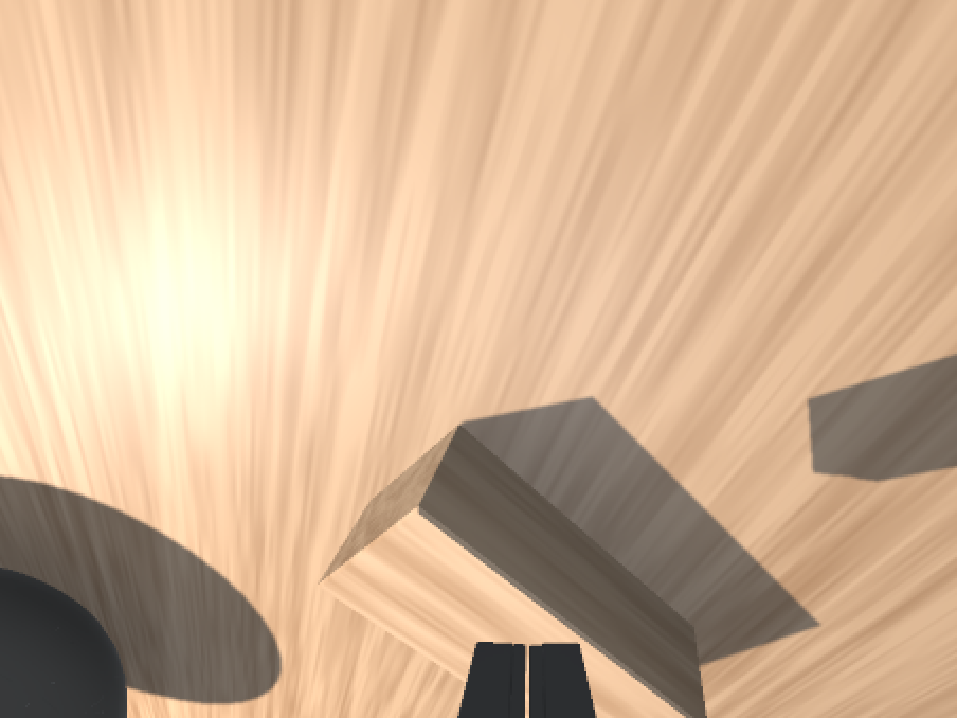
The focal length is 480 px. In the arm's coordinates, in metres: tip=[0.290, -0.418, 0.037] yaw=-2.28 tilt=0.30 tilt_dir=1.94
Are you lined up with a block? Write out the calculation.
Block: pixel (517, 589)
Spot straight below the gripper: (561, 477)
Error right in the image ≈ -0.007 m
Error up in the image ≈ -0.007 m
Image right, in the arm's axes = (cos(yaw), sin(yaw)) = (cos(-2.28), sin(-2.28)) = (-0.651, -0.759)
Image up, in the arm's axes = (-sin(yaw), cos(yaw)) = (0.759, -0.651)
Move = error right × image right + error up × image up = -0.007 × (-0.651, -0.759) + (-0.007) × (0.759, -0.651) = (-0.001, 0.010) m
New position = tip + move = (0.290, -0.418) + (-0.001, 0.010) = (0.289, -0.408) m
Distance to move = √((-0.001)² + 0.010²) = 0.010 m
Lined up (within 0.02 m)? 0.010 < 0.02, so yes
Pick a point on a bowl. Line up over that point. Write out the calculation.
Bowl: pixel (24, 695)
Spot straight below the gripper: (561, 477)
Error right in the image ≈ -0.192 m
Error up in the image ≈ -0.092 m
Image right, in the arm's axes = (cos(yaw), sin(yaw)) = (cos(-2.28), sin(-2.28)) = (-0.651, -0.759)
Image up, in the arm's axes = (-sin(yaw), cos(yaw)) = (0.759, -0.651)
Move = error right × image right + error up × image up = -0.192 × (-0.651, -0.759) + (-0.092) × (0.759, -0.651) = (0.055, 0.206) m
New position = tip + move = (0.290, -0.418) + (0.055, 0.206) = (0.345, -0.212) m
Distance to move = √(0.055² + 0.206²) = 0.213 m
Lined up to begin with (within 0.02 m)? 0.213 ≥ 0.02, so no
